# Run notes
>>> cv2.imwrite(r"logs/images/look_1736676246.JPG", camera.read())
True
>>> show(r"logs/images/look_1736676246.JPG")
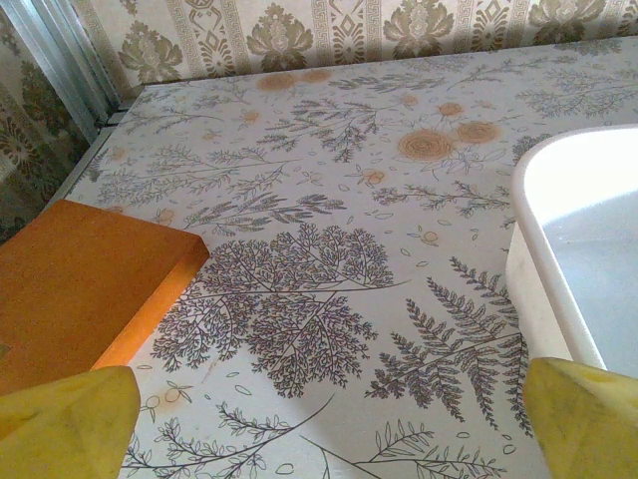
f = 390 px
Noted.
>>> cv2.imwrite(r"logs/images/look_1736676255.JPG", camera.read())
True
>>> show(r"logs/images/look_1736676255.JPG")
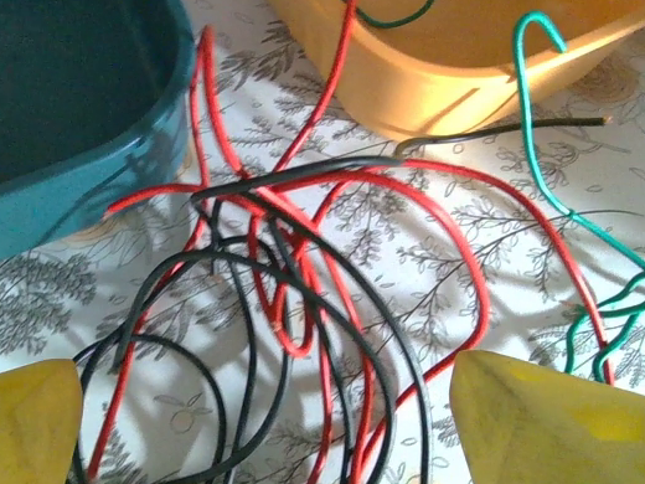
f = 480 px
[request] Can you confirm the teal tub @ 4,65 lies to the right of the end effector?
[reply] no
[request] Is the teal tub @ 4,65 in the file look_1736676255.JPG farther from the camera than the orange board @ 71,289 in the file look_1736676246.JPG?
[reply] yes
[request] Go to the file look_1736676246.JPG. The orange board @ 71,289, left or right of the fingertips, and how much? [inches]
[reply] left by 5.3 inches
